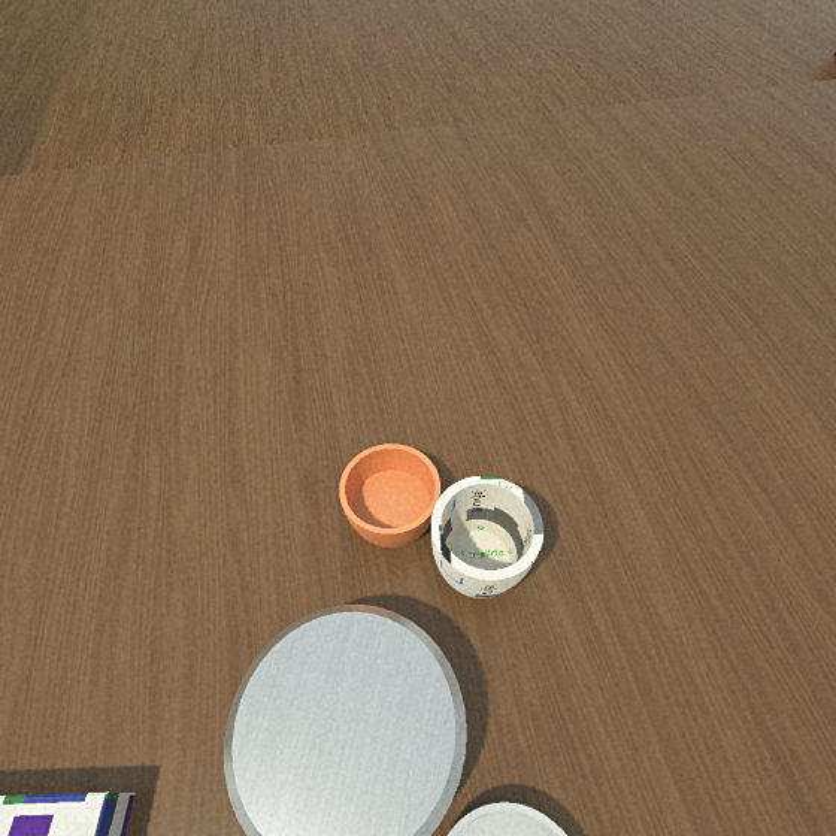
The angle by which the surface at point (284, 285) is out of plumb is 90 degrees.
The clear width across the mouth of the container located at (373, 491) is 4.2 cm.
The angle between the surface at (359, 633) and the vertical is 90 degrees.
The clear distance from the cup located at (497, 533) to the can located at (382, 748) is 2.3 cm.
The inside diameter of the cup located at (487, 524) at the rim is 3.8 cm.
